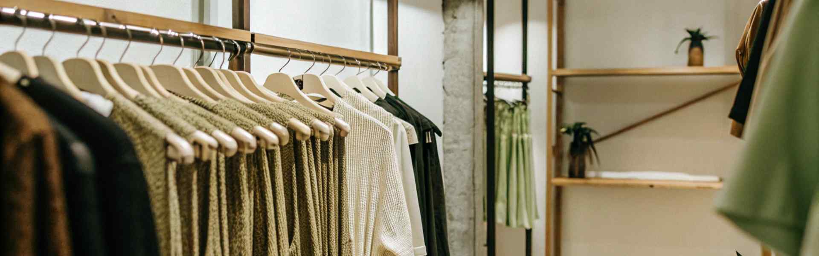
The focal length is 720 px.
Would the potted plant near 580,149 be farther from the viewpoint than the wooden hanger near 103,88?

Yes.

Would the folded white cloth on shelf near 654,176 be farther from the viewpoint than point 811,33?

Yes.

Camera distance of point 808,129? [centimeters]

Roughly 113.7 cm.

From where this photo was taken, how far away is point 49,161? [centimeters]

Roughly 122.7 cm.

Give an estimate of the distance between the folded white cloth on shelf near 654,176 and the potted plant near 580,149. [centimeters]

Roughly 35.1 cm.

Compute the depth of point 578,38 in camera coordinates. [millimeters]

Roughly 3631 mm.

